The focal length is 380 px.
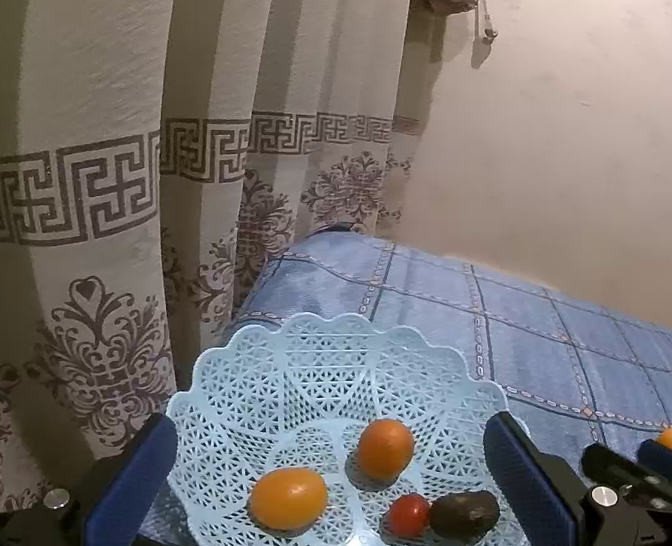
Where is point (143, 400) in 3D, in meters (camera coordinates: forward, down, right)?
(0.229, 0.085, -0.132)

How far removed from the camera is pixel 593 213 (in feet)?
3.327

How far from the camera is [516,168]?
1.060 meters

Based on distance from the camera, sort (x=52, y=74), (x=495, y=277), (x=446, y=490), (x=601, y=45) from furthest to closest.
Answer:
(x=601, y=45)
(x=495, y=277)
(x=446, y=490)
(x=52, y=74)

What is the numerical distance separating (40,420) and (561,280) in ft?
4.400

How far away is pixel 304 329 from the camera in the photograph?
0.281m

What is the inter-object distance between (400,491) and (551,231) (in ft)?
3.657

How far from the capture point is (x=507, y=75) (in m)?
0.967

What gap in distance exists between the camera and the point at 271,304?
1.247 feet

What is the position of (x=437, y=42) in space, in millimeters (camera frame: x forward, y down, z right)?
(997, -713, 309)

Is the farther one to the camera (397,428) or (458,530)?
(397,428)

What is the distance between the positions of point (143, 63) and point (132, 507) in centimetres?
19.0

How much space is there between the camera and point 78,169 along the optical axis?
0.151 m

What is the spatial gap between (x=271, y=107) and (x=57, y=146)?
0.300 meters

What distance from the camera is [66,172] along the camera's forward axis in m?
0.148

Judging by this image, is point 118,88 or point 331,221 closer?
point 118,88

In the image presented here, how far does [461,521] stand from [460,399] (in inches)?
4.15

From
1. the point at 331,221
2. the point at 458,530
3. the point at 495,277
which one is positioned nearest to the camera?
the point at 458,530

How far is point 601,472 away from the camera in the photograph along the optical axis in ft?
0.431

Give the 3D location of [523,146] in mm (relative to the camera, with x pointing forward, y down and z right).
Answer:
(1031, -396, 568)

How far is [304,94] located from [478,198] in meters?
0.854

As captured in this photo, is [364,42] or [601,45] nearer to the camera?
[364,42]

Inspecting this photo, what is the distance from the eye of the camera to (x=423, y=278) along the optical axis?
497 millimetres
